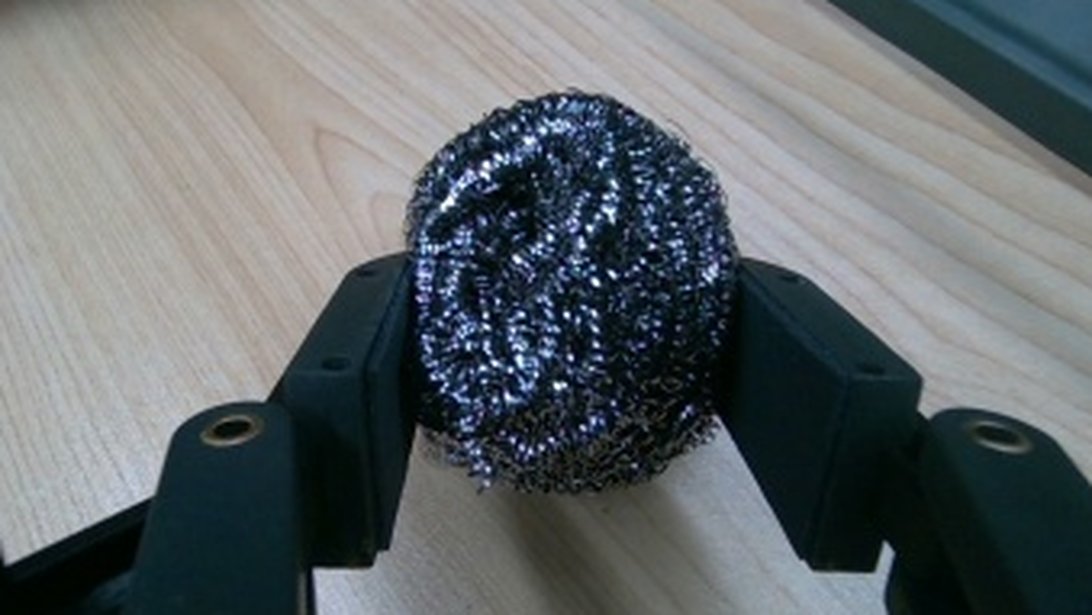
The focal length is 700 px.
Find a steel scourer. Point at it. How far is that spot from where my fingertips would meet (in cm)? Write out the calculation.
Where the fingertips would meet: pixel (569, 327), depth ≈ 11.2 cm
Steel scourer: pixel (571, 288), depth ≈ 8.7 cm
Ahead = object depth - fingertip depth = 8.7 - 11.2 = -2.5 cm
Right of the fingertips ≈ -0.2 cm
Down from the fingertips ≈ -0.6 cm
Distance = √(ahead² + right² + down²) = √((-2.5)² + (-0.2)² + (-0.6)²) = 2.6 cm
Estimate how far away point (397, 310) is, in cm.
8.7
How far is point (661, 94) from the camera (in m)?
0.181
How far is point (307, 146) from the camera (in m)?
0.186
